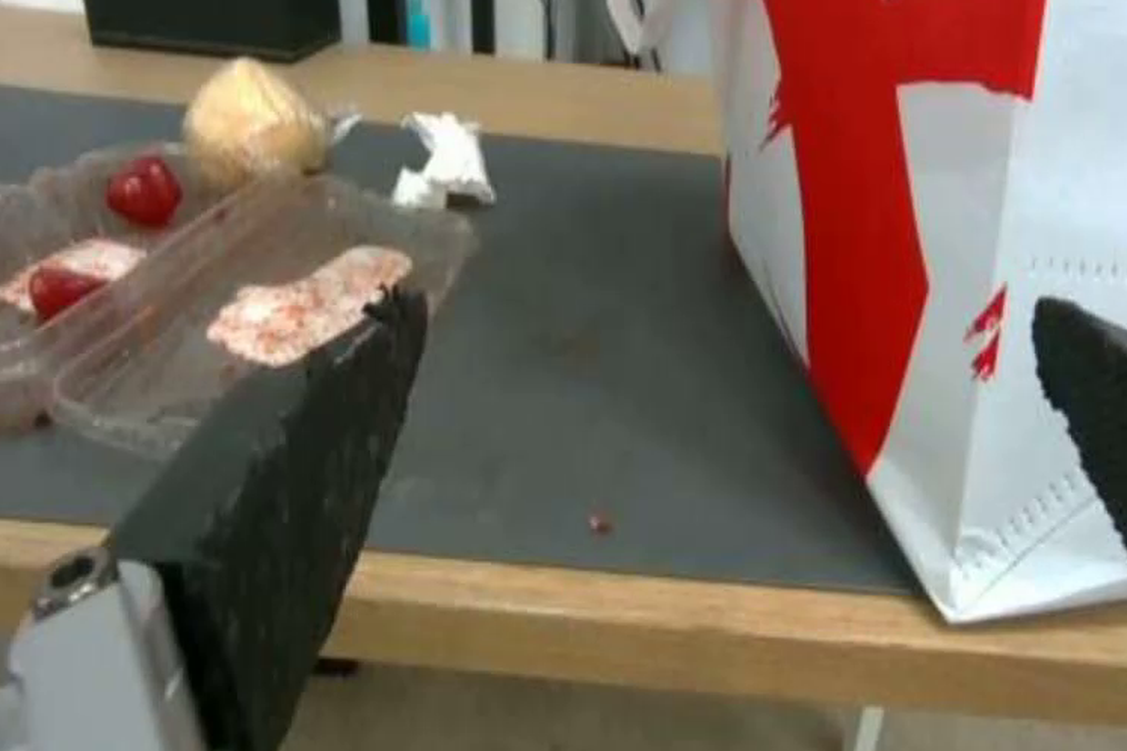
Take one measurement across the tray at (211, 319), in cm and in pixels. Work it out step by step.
True size ≈ 19.7 cm
Opposite edges: (52, 407), (411, 211)
Size in the image = sqrt((411 - 52)^2 + (407 - 211)^2) = 409 px
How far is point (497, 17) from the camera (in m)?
1.814
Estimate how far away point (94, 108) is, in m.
0.580
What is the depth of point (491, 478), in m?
0.287
